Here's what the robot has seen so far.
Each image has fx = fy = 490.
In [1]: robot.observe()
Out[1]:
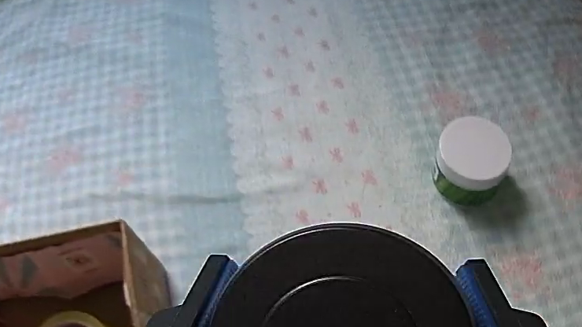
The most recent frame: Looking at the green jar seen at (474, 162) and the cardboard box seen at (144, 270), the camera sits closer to the cardboard box.
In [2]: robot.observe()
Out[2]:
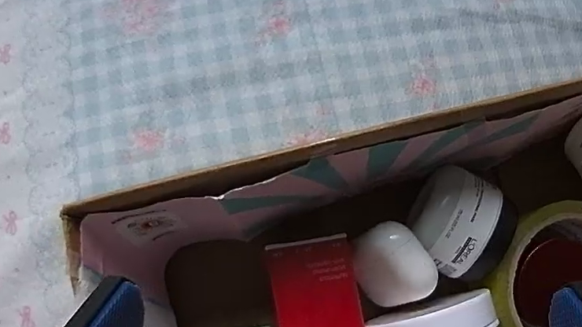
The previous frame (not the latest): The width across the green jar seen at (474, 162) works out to 7 centimetres.
